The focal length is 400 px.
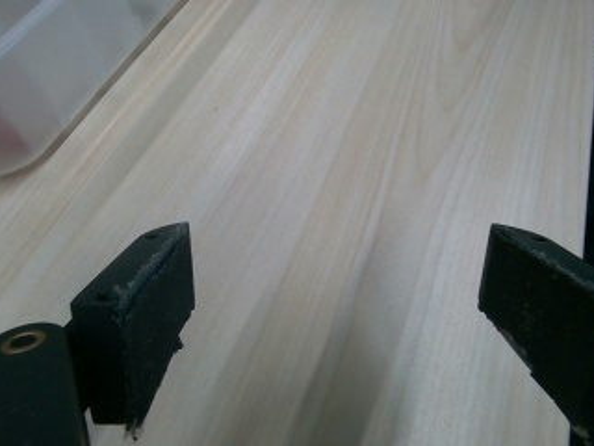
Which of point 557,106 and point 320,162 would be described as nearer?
point 320,162

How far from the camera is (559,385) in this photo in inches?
2.87

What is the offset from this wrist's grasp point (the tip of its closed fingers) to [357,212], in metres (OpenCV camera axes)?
(0.012, -0.012, 0.043)

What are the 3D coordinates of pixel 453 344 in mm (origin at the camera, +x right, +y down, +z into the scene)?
(54, 42, 137)

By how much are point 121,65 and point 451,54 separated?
155 millimetres

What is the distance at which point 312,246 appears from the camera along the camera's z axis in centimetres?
14.9

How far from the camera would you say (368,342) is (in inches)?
5.34

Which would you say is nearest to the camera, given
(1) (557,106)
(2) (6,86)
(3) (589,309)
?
(3) (589,309)

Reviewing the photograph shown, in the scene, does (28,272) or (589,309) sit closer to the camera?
(589,309)

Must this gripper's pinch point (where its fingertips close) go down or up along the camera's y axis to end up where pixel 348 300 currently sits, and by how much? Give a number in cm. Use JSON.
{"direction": "down", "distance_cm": 1.9}

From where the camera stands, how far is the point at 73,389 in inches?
2.08

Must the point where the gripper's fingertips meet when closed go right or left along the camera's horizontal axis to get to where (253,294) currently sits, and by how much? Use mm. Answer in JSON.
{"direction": "left", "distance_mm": 26}

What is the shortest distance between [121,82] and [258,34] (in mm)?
67

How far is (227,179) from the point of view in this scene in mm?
158

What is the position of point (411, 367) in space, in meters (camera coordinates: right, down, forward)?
(0.038, 0.048, 0.133)

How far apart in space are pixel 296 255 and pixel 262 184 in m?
0.032

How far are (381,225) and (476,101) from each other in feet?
0.272

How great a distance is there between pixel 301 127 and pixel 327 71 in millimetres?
35

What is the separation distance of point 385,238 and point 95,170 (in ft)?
0.373

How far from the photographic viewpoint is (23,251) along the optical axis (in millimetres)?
139

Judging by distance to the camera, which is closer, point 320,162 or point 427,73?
point 320,162

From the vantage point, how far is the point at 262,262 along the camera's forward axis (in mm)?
145

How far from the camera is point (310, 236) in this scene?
150mm

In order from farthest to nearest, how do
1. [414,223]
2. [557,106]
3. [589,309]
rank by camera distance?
1. [557,106]
2. [414,223]
3. [589,309]

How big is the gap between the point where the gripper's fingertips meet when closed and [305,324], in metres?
0.036

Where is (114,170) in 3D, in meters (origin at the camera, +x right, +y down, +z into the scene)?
(-0.070, -0.020, 0.155)

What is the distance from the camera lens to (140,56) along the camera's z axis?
0.593 feet
